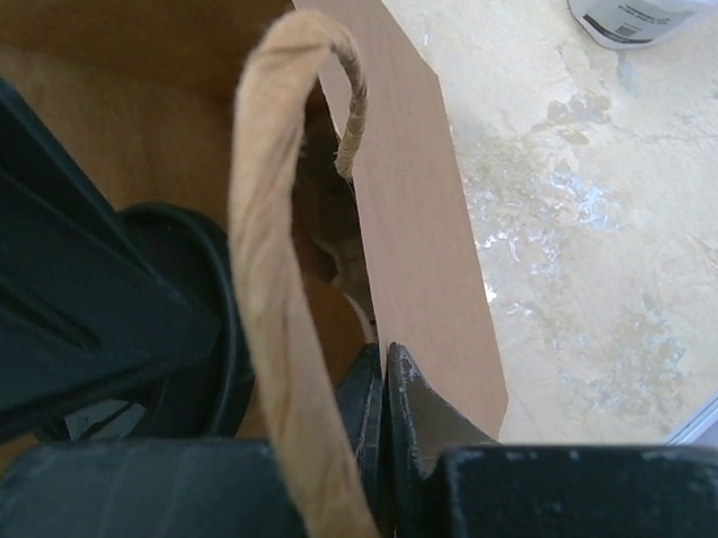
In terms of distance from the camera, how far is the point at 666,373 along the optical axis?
0.461 metres

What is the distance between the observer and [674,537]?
0.092 feet

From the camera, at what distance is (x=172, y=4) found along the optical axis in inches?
8.15

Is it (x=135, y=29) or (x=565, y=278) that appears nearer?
(x=135, y=29)

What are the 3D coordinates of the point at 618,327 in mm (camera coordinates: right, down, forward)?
(240, 54, 458)

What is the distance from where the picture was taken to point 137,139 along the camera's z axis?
0.247 metres

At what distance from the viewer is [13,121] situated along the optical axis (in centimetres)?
8.8

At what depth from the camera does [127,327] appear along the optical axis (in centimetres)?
11.1

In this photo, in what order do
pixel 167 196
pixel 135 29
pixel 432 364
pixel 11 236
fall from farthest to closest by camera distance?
pixel 167 196
pixel 135 29
pixel 432 364
pixel 11 236

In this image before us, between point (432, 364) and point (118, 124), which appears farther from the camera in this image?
point (118, 124)

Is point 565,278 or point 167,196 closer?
point 167,196

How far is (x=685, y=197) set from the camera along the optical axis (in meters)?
0.453

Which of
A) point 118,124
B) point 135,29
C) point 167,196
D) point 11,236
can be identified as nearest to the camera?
point 11,236

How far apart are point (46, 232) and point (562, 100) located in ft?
1.456

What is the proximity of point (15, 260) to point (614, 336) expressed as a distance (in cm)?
47.5

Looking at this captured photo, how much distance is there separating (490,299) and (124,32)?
1.119 ft

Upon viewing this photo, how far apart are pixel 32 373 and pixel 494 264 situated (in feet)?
1.322

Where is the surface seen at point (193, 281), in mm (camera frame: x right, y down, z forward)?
(-43, 3, 139)

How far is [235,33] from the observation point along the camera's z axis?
234 millimetres

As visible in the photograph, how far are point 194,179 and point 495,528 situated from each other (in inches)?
10.90

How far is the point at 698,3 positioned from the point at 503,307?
266 mm

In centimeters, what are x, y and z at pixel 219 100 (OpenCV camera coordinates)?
(-7.9, -9.6, 30.3)

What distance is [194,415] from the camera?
0.138 metres
